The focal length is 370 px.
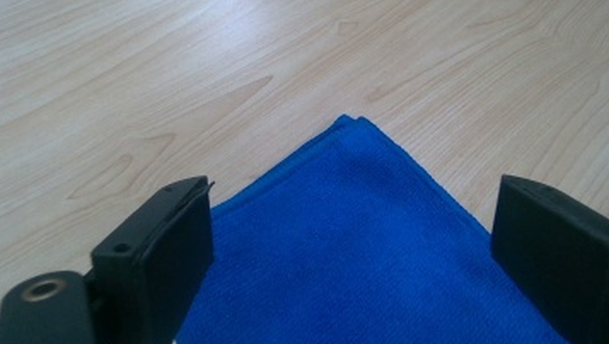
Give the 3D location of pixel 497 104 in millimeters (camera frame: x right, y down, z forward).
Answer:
(129, -45, 244)

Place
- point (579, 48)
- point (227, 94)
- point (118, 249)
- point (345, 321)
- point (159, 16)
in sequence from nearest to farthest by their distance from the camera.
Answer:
point (118, 249) → point (345, 321) → point (227, 94) → point (159, 16) → point (579, 48)

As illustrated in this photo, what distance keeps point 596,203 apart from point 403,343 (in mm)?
147

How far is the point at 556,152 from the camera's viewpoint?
0.747 ft

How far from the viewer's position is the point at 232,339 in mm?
159

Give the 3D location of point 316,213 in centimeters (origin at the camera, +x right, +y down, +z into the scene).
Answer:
(0.6, 2.2, 19.1)

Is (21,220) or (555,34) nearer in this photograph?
(21,220)

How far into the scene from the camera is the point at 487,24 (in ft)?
0.936

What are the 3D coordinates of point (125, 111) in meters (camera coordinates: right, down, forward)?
(-0.104, -0.035, 0.217)

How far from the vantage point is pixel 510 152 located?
22.5 cm

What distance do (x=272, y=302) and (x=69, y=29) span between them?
222 mm

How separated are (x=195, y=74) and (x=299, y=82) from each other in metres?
0.066

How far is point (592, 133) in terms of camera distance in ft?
0.779

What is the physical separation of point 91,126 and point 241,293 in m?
0.129

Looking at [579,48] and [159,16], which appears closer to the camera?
[159,16]

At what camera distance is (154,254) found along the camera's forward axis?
0.225ft

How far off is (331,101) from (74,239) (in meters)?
0.159

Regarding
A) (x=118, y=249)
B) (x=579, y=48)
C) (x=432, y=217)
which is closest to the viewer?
(x=118, y=249)

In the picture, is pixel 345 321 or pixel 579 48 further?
pixel 579 48

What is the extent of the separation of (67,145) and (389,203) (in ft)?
0.583

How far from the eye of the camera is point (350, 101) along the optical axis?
0.771ft

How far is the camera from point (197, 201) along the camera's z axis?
0.288 ft

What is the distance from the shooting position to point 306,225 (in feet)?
0.615
